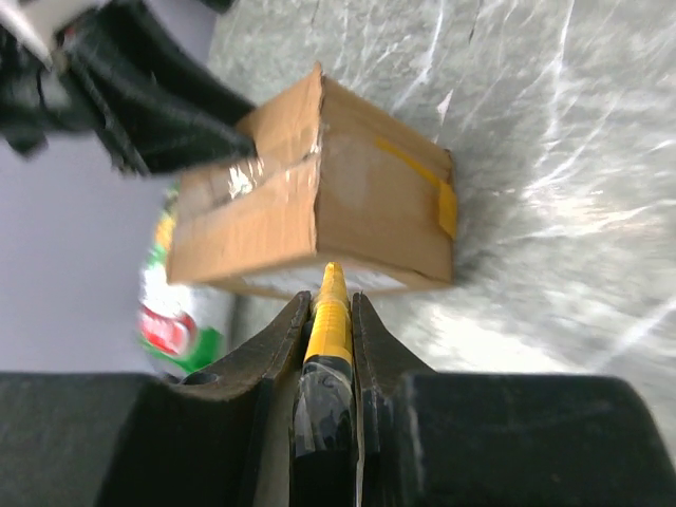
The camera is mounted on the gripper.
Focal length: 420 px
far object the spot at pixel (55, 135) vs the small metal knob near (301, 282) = Not in this picture.
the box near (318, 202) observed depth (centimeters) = 22.5
